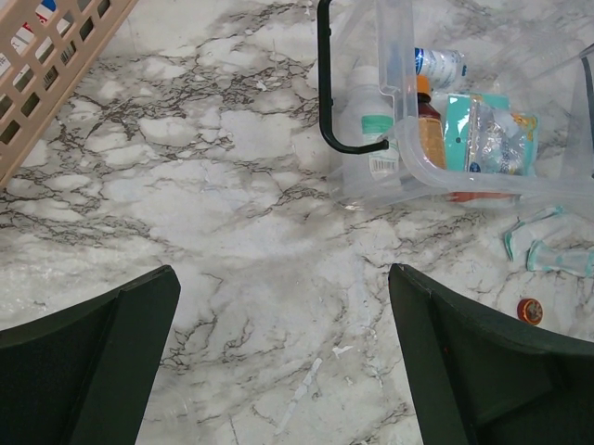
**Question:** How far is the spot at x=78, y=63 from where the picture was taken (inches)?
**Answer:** 9.5 inches

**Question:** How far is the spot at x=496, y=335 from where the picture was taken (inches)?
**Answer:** 3.0 inches

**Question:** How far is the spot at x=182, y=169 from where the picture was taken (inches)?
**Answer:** 10.6 inches

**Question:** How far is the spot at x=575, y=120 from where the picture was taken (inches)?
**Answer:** 16.2 inches

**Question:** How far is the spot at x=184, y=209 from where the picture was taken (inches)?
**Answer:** 10.5 inches

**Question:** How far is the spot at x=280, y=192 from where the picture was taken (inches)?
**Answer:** 11.4 inches

